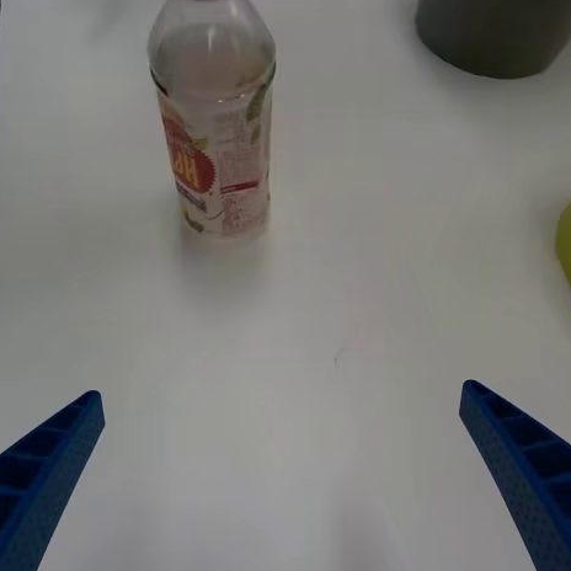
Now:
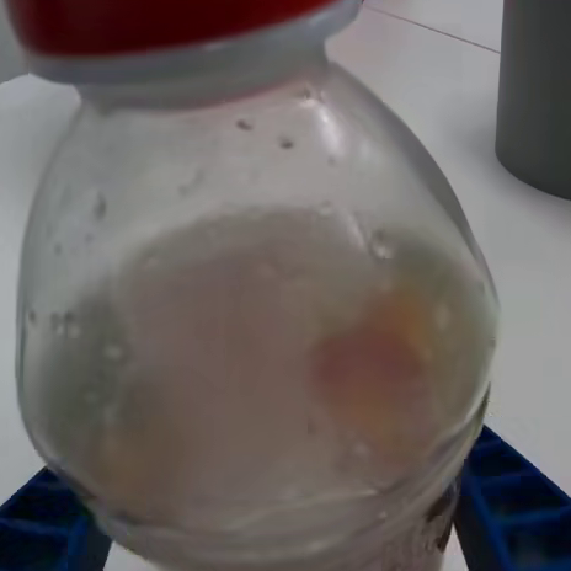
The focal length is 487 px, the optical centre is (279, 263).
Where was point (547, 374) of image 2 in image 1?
[369, 147]
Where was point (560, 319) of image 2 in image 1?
[392, 123]
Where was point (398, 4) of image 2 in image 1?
out of view
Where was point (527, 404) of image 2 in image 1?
[352, 158]
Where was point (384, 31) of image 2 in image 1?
out of view
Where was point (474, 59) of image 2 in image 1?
out of view
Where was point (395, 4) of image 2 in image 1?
out of view
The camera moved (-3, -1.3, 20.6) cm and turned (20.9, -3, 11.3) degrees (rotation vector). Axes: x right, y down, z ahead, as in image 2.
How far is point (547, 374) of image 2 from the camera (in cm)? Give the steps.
Same point in image 1: (369, 147)
Lens distortion: small
Corrected for the turn = (369, 147) rotated by (-20.9, 3, -11.3) degrees = (386, 308)
Parallax in x = 386 - 547 = -161 px
Pixels from centre = 386 - 279 = 107 px
Depth = (focal length × move right - pixels from centre × move ahead) / parallax = (487 × (-3) - 107 × 20.6) / (-161) = (-1461 - 2204.2) / (-161) = -3665.2 / (-161) = 22.8 cm
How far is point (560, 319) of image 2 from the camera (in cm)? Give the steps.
Same point in image 1: (392, 123)
Lens distortion: small
Corrected for the turn = (392, 123) rotated by (-20.9, 3, -11.3) degrees = (402, 282)
Parallax in x = 402 - 560 = -158 px
Pixels from centre = 402 - 279 = 123 px
Depth = (focal length × move right - pixels from centre × move ahead) / parallax = (487 × (-3) - 123 × 20.6) / (-158) = (-1461 - 2533.8) / (-158) = -3994.8 / (-158) = 25.3 cm
